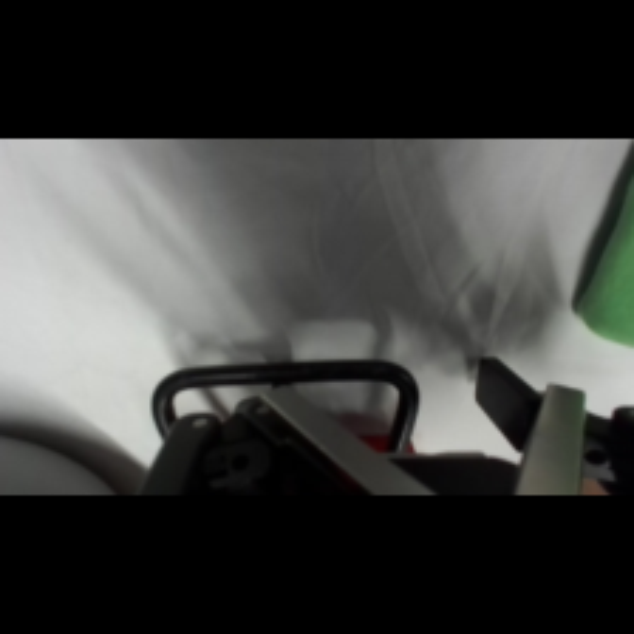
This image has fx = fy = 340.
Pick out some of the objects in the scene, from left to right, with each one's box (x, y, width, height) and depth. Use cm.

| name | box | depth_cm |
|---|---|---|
| black metal handle | [153, 362, 266, 91] | 14.8 |
| green cloth | [577, 181, 57, 164] | 13.2 |

